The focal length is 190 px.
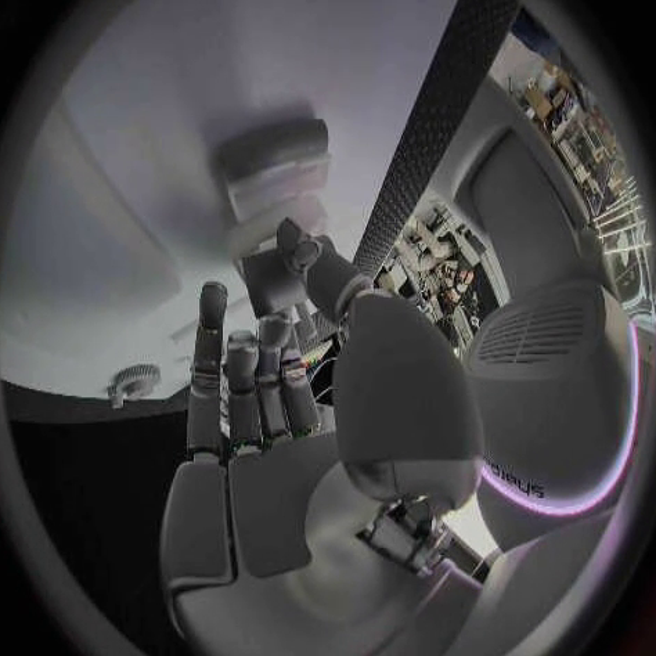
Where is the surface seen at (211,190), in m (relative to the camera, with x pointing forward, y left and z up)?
(0.076, 0.061, 0.058)

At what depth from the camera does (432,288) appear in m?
2.266

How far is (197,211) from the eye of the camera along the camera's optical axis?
7.9cm

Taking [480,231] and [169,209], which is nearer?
[169,209]

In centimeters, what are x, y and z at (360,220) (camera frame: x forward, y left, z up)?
(17.8, -3.4, 8.9)

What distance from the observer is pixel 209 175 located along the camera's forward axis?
6.9 centimetres

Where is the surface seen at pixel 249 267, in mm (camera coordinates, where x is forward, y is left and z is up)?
(108, 49, 30)

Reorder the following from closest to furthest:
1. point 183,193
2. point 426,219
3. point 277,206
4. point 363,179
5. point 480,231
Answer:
1. point 183,193
2. point 277,206
3. point 363,179
4. point 480,231
5. point 426,219

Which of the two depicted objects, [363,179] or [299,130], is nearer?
[299,130]

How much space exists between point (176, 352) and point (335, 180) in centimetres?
22.3

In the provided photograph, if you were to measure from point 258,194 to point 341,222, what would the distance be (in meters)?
0.096

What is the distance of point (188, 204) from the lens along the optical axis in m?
0.073

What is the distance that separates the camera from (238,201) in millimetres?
79

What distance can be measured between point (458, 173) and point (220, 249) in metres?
0.346

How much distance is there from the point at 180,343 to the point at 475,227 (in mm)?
456

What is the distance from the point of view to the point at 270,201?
0.092 metres

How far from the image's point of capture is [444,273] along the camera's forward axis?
210.7 centimetres

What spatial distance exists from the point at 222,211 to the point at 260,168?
3.7cm

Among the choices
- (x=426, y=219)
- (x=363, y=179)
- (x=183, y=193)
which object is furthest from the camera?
(x=426, y=219)

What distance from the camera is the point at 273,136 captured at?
0.067 metres

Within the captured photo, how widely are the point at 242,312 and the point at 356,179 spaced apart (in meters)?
0.158

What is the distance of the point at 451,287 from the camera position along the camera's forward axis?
2113 millimetres

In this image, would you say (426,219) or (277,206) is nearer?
(277,206)
